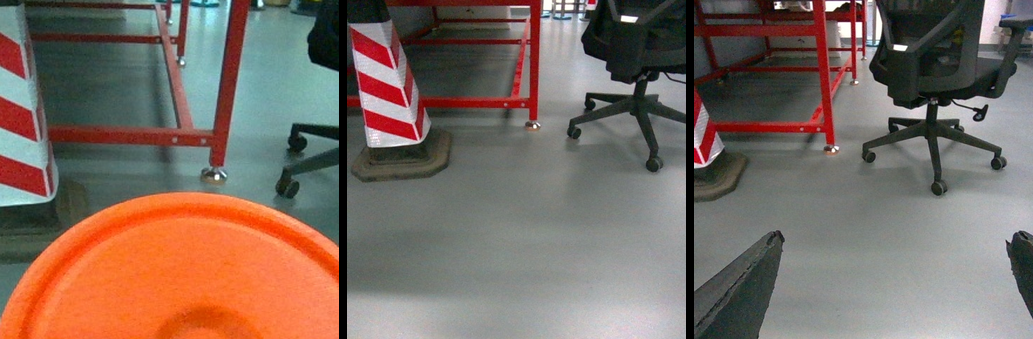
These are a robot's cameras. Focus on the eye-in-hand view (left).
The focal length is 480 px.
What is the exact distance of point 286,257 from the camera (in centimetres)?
6.9

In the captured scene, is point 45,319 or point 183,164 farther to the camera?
point 183,164

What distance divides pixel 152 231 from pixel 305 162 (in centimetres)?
132.7

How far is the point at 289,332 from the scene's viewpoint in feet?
0.216

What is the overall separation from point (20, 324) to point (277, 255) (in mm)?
38

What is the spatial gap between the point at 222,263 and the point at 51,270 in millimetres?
24

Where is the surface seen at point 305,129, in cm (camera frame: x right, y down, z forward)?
(44.5, -12.9, 164.3)

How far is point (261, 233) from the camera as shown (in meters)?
0.070

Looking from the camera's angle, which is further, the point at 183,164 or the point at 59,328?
the point at 183,164

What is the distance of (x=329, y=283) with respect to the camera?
68 millimetres

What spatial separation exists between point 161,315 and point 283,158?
160.9cm

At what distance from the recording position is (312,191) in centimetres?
142.0

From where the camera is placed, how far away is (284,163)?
5.222ft

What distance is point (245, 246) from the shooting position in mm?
68

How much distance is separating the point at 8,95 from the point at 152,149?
2.353 ft

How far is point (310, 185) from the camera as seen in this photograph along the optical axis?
4.787 ft

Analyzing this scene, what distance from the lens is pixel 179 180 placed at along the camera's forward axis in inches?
55.88

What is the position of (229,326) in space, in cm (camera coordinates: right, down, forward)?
(0.8, 2.2, 6.6)

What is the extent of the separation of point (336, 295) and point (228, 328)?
1.6 centimetres

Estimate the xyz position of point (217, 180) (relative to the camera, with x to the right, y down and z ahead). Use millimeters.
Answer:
(138, 37, 1429)
